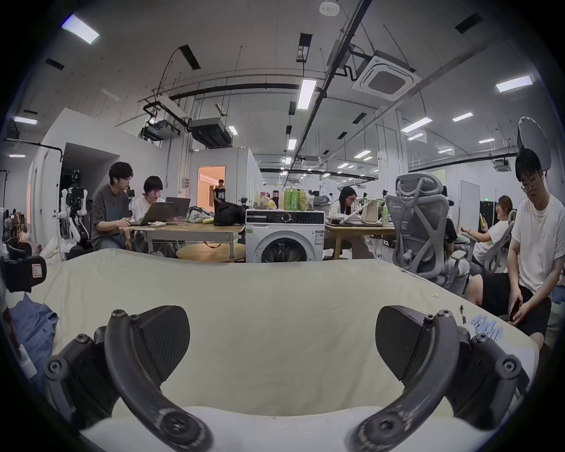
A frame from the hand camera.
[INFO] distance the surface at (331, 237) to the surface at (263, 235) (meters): 0.54
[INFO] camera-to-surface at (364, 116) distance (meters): 5.86
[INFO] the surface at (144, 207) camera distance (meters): 1.33
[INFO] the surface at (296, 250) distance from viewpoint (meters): 1.28
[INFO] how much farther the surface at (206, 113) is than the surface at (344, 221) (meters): 4.00
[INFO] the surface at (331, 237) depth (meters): 1.30
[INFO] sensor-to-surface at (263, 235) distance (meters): 1.20
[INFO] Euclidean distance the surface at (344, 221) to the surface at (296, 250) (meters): 0.45
